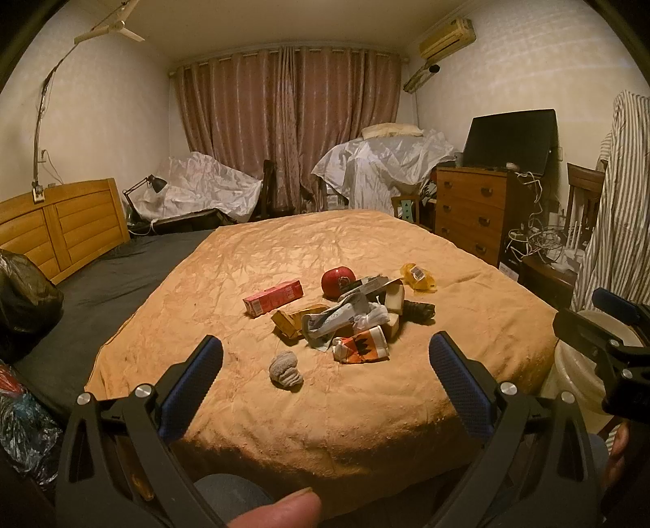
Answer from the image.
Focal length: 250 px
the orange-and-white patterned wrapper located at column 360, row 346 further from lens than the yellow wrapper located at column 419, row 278 no
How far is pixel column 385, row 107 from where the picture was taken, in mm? approx. 2383 millimetres
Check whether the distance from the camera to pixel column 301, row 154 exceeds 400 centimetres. no
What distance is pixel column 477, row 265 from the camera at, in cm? approx. 64.1 centimetres
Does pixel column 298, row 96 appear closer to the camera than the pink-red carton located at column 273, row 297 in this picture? no
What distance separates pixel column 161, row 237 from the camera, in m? approx. 1.357 metres
